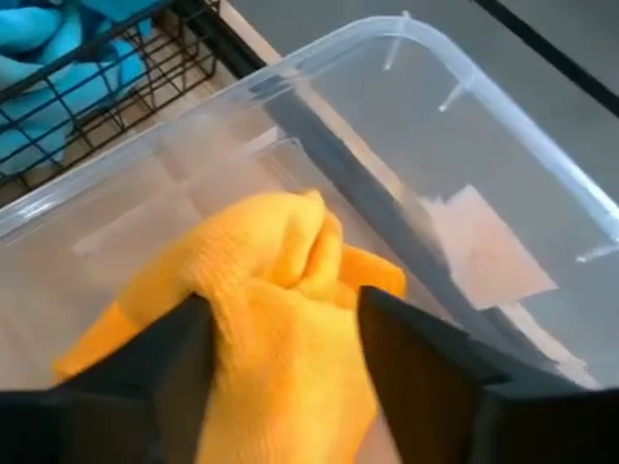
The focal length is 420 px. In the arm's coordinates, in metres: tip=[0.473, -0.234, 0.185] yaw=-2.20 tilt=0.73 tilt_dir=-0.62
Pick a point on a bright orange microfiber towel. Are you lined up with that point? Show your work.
Bright orange microfiber towel: pixel (258, 303)
Where the gripper would land if lowered vertically: (291, 311)
Gap right in the picture ≈ -0.010 m
Gap up in the picture ≈ 0.002 m
Picture right, in the arm's axes = (cos(yaw), sin(yaw)) = (cos(-2.20), sin(-2.20)) = (-0.589, -0.808)
Picture up, in the arm's axes = (-sin(yaw), cos(yaw)) = (0.808, -0.589)
Move = gap right × picture right + gap up × picture up = -0.010 × (-0.589, -0.808) + 0.002 × (0.808, -0.589) = (0.008, 0.007) m
Goal = tip + move = (0.473, -0.234) + (0.008, 0.007) = (0.481, -0.227) m
Length of the move = √(0.008² + 0.007²) = 0.011 m
Lined up (within 0.02 m)? 0.011 < 0.02, so yes
